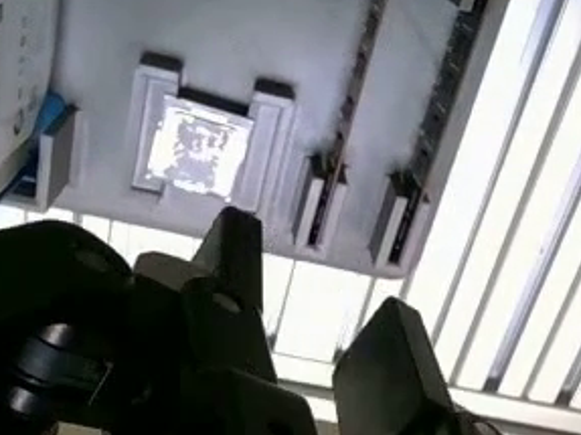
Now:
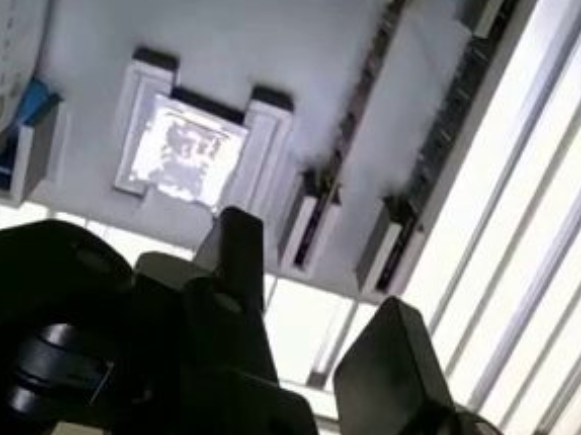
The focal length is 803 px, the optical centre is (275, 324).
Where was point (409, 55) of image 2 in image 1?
[401, 35]
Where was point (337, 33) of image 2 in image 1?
[329, 21]
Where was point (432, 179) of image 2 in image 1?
[432, 152]
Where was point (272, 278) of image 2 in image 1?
[288, 261]
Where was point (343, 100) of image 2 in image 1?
[342, 84]
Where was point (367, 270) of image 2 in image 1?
[379, 244]
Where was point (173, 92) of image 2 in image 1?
[180, 91]
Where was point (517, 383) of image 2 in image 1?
[538, 345]
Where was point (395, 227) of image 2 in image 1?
[401, 201]
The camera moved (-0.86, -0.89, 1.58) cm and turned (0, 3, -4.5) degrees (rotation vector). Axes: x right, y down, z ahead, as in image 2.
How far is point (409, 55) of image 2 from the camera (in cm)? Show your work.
Match in image 1: (401, 35)
Lens distortion: small
Corrected for the turn = (401, 35) rotated by (0, -3, 4.5) degrees = (380, 46)
Parallax in x = 380 - 409 = -29 px
Pixels from centre = 380 - 275 = 105 px
Depth = (focal length * move right - pixels from centre * move ahead) / parallax = (803 * (-0.86) - 105 * 1.58) / (-29) = (-690.58 - 165.9) / (-29) = -856.48 / (-29) = 29.5 cm
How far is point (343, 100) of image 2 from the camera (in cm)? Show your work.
Match in image 1: (342, 84)
Lens distortion: small
Corrected for the turn = (342, 84) rotated by (0, -3, 4.5) degrees = (318, 89)
Parallax in x = 318 - 343 = -25 px
Pixels from centre = 318 - 275 = 43 px
Depth = (focal length * move right - pixels from centre * move ahead) / parallax = (803 * (-0.86) - 43 * 1.58) / (-25) = (-690.58 - 67.94) / (-25) = -758.52 / (-25) = 30.3 cm
